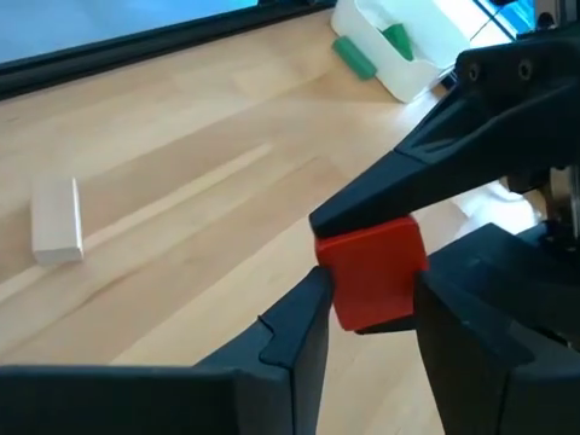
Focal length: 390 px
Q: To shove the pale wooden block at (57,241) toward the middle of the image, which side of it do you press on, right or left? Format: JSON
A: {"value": "left"}
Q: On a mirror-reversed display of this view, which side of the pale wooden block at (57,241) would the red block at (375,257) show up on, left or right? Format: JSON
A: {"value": "left"}
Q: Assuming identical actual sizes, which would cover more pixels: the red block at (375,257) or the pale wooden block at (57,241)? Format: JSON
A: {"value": "the red block"}
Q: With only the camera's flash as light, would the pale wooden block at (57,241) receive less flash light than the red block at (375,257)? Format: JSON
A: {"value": "yes"}
